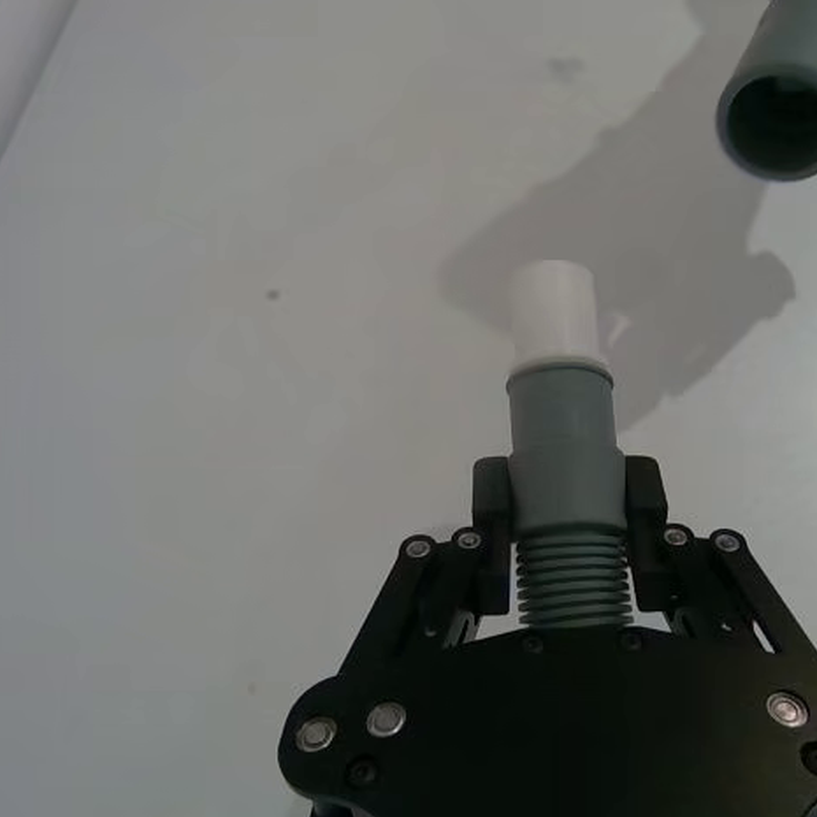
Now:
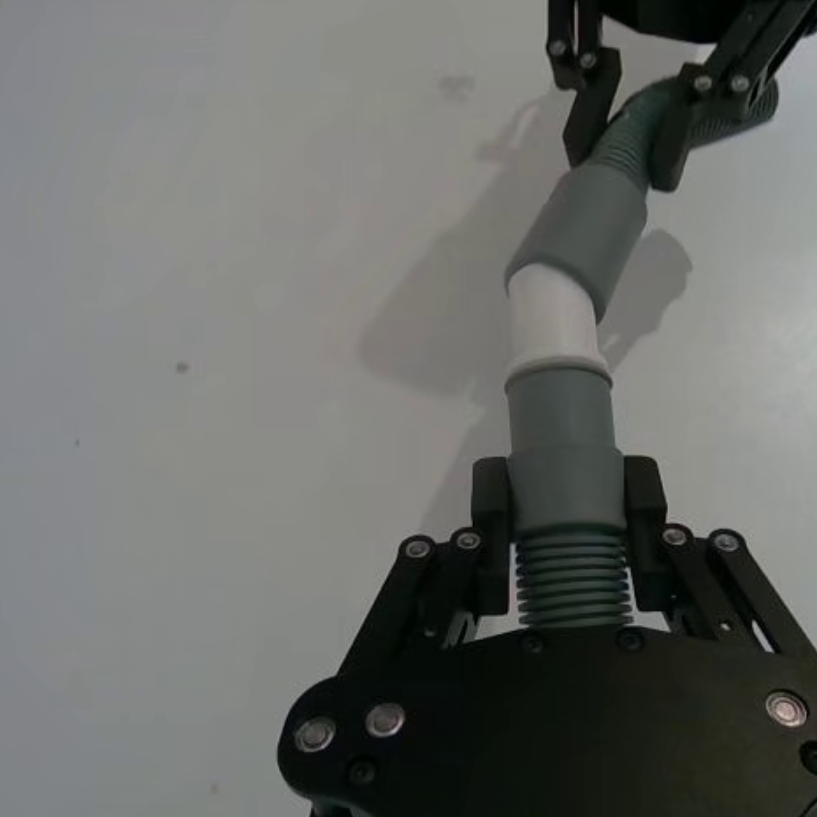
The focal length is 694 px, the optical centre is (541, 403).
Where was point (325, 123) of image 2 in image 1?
[440, 85]
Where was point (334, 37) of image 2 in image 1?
[460, 9]
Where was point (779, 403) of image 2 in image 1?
out of view
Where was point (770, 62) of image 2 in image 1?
moved
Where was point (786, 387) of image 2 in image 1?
out of view
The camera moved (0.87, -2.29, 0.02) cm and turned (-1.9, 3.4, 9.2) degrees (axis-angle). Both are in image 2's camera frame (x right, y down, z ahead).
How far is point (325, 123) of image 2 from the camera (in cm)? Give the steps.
Match in image 1: (440, 85)
Lens distortion: small
Without the rotation = (440, 85) rotated by (1.9, -3.4, -9.2) degrees = (343, 77)
Disparity in y = 77 - 123 = -46 px
Pixels from centre = 77 - 403 = -326 px
Depth = (focal length * move down - pixels from centre * move ahead) / disparity = (694 * (-2.29) - (-326) * 0.02) / (-46) = (-1589.26 - (-6.52)) / (-46) = -1582.74 / (-46) = 34.4 cm
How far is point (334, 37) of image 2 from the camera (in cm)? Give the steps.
Match in image 1: (460, 9)
Lens distortion: small
Without the rotation = (460, 9) rotated by (1.9, -3.4, -9.2) degrees = (350, -5)
Disparity in y = -5 - 37 = -42 px
Pixels from centre = -5 - 403 = -408 px
Depth = (focal length * move down - pixels from centre * move ahead) / disparity = (694 * (-2.29) - (-408) * 0.02) / (-42) = (-1589.26 - (-8.16)) / (-42) = -1581.1 / (-42) = 37.6 cm
